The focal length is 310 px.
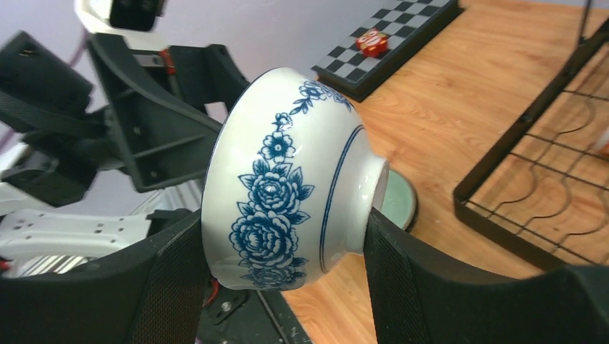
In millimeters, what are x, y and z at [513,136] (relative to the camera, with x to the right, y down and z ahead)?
(269, -46, 401)

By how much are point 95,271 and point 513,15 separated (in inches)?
30.14

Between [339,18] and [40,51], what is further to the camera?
[339,18]

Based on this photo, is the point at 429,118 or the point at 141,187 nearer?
the point at 141,187

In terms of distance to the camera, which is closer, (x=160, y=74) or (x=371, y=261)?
(x=371, y=261)

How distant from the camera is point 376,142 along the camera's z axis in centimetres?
56.0

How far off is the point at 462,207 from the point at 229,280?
0.319 meters

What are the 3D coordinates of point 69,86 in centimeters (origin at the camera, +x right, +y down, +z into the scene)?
(-18.3, -6.7, 23.8)

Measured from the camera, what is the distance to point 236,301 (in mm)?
487

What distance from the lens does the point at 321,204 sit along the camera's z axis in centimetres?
11.5

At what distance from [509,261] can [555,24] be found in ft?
1.478

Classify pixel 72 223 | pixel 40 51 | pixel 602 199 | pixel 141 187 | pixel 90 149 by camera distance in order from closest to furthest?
1. pixel 141 187
2. pixel 40 51
3. pixel 90 149
4. pixel 602 199
5. pixel 72 223

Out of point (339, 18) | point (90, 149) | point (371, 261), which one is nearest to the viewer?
point (371, 261)

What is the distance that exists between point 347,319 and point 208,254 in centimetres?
34.3

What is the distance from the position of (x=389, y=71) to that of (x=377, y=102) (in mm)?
76

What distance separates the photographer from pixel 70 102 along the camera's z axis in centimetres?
24.0

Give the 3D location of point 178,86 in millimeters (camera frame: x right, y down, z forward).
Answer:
(-99, -67, 242)

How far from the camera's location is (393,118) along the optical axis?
576 millimetres

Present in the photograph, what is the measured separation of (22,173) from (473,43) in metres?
0.712

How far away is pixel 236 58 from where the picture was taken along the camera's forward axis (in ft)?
2.232

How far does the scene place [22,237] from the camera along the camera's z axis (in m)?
0.406

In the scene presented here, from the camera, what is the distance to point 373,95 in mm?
634

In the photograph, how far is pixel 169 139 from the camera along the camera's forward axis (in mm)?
194
